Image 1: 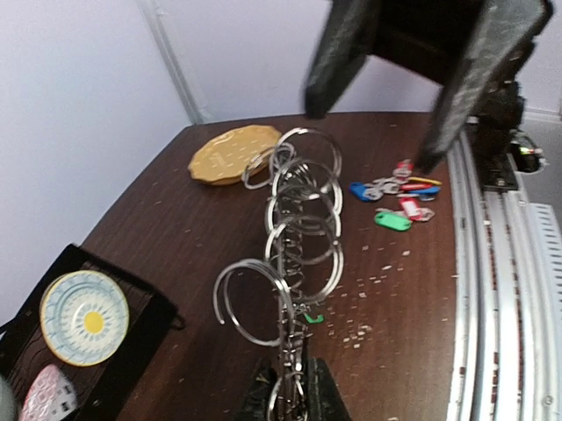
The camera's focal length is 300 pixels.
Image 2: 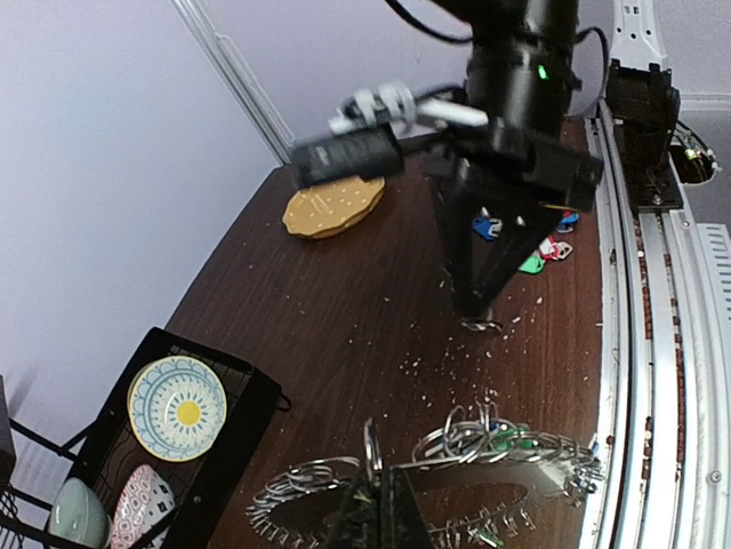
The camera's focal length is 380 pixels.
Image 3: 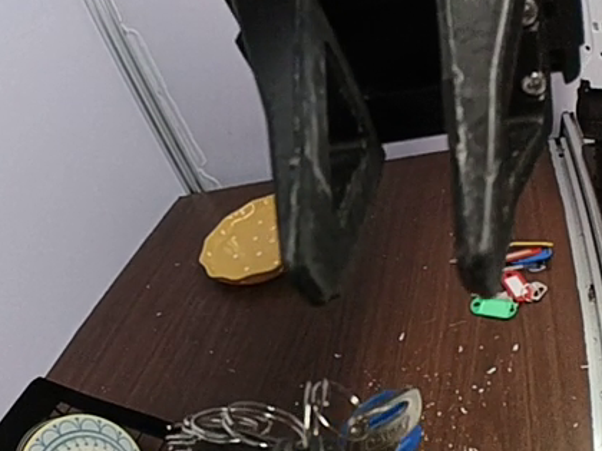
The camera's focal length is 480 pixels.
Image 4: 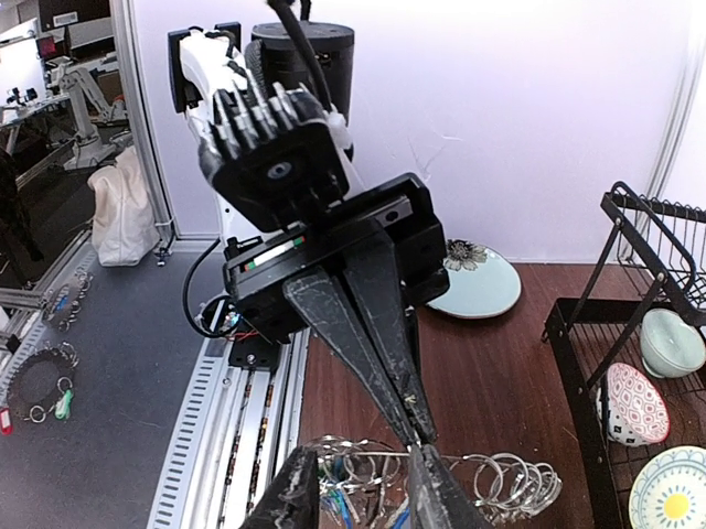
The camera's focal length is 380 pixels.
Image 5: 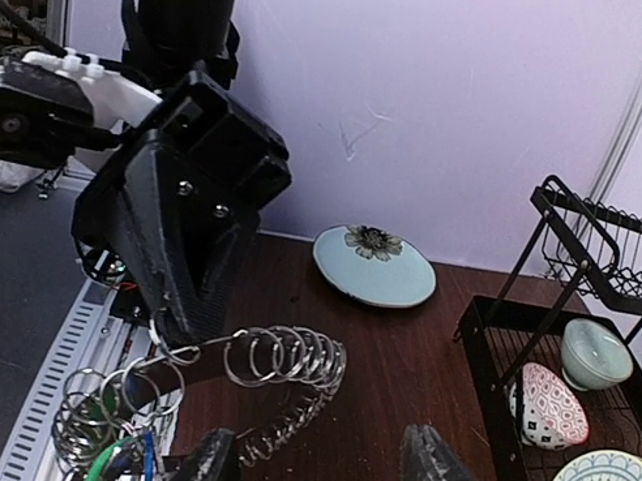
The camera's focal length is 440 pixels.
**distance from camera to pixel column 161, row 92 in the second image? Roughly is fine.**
approx. 629 mm

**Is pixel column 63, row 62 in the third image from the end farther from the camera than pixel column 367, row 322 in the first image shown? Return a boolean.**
true

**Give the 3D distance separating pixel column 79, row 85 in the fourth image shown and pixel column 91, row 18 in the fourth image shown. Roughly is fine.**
approx. 567 mm

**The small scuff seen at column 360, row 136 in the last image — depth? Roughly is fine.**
approx. 706 mm

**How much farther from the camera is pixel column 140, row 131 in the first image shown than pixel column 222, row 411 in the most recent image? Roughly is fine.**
252 mm

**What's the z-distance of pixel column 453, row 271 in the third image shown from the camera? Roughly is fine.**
approx. 518 mm

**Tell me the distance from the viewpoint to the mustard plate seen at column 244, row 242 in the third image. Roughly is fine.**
approx. 716 mm

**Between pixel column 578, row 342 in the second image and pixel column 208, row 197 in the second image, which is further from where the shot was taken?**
pixel column 208, row 197 in the second image

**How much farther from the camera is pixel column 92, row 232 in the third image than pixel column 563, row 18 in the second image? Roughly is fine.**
621 mm

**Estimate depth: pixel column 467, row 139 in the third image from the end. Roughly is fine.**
approx. 73 mm

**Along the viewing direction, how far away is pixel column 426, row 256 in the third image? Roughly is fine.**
approx. 552 mm

